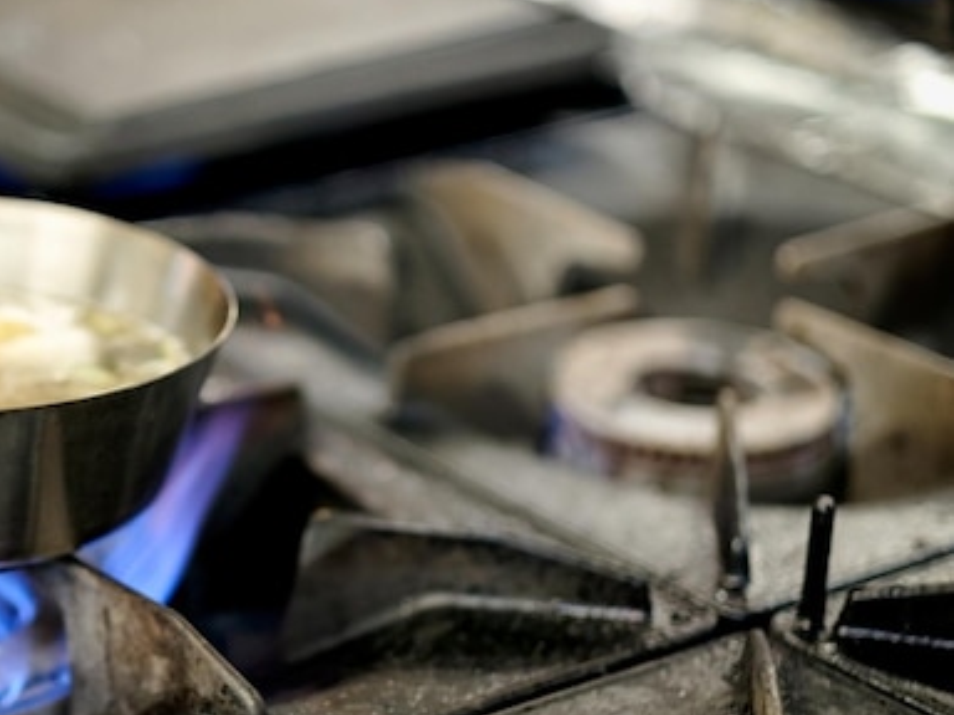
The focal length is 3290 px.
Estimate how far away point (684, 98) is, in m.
1.320
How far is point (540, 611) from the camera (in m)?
0.941
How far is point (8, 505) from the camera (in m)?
0.882
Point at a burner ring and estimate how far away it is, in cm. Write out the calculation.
Pixel: (676, 395)
Endpoints: (552, 388), (843, 420)
Apparent size = sqrt((843 - 552)^2 + (420 - 388)^2) = 293 px
Real size: about 9.6 cm
Depth = focal length * real size / apparent size = 3290 * 9.6 / 293 = 107.8 cm
